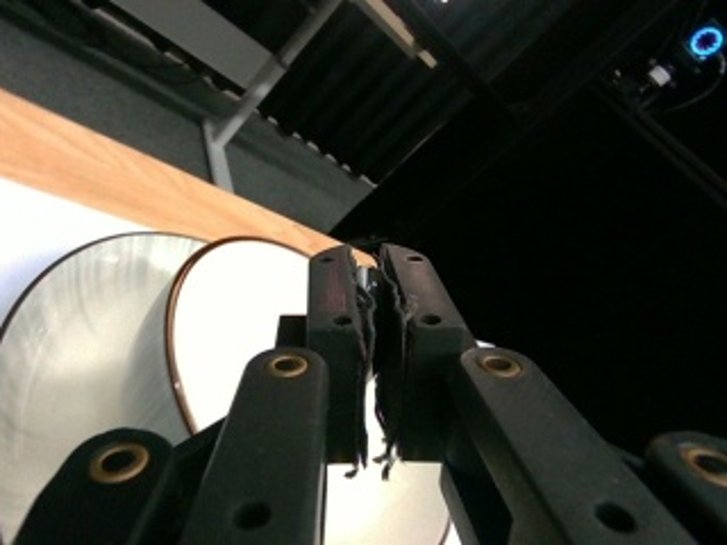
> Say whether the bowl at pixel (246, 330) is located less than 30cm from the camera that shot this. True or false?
true
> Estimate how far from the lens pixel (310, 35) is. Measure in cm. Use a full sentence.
The camera is separated from pixel (310, 35) by 151.7cm.
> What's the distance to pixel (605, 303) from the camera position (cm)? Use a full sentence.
The camera is separated from pixel (605, 303) by 116.7cm.
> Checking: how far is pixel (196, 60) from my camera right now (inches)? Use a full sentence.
The depth of pixel (196, 60) is 75.4in.
